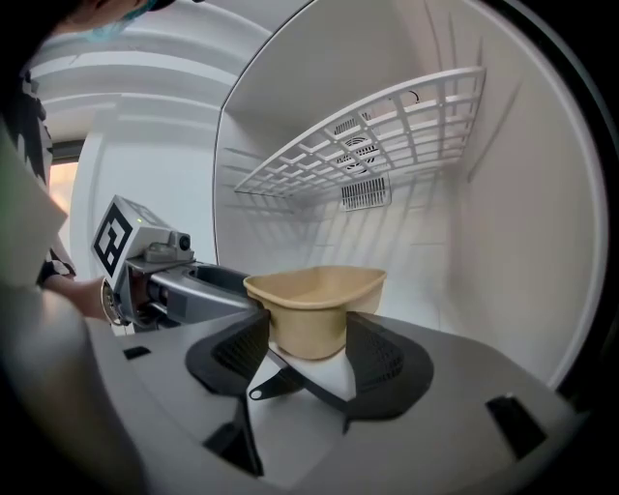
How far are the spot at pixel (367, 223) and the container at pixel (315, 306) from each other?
8.9 inches.

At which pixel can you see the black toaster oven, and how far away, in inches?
I can't spot any black toaster oven.

